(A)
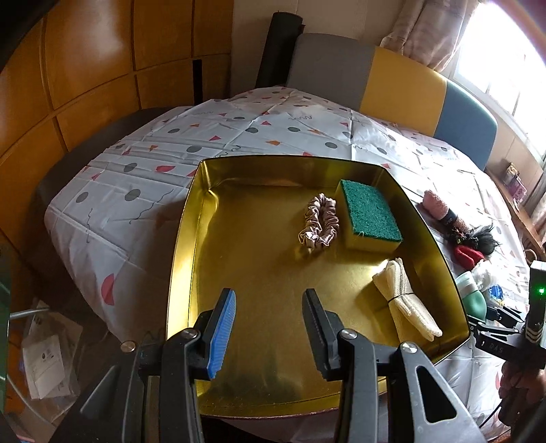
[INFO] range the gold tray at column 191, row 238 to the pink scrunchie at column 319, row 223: 14.1 centimeters
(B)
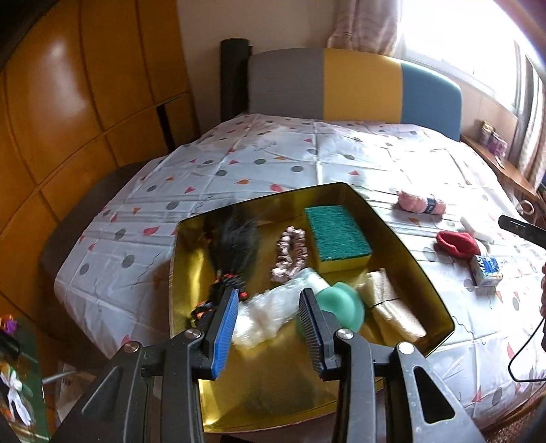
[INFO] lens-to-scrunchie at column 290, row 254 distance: 27.1 centimeters
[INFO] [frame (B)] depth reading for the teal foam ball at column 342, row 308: 19.5 centimeters
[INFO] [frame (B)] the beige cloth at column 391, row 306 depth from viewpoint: 19.2 centimeters
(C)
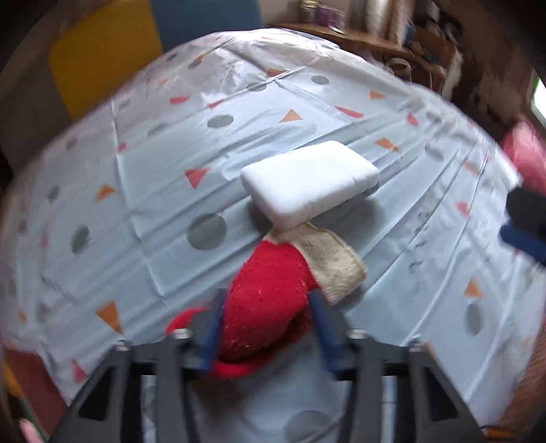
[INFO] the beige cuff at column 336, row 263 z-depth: 11.9 centimeters
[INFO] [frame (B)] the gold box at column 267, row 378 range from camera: 18.1 centimeters
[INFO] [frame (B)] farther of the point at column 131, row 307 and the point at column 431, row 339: the point at column 131, row 307
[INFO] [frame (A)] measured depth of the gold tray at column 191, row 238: 21.1 centimeters
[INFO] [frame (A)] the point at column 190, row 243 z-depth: 20.7 centimeters
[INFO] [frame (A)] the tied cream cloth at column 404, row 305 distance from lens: 16.7 centimeters
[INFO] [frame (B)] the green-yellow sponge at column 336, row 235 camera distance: 26.4 centimeters
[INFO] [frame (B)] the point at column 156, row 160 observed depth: 61.6 centimeters
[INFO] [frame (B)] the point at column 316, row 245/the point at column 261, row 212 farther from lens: the point at column 261, row 212
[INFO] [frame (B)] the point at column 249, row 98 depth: 87.8 centimeters
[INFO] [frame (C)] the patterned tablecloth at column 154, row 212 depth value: 15.8 centimeters
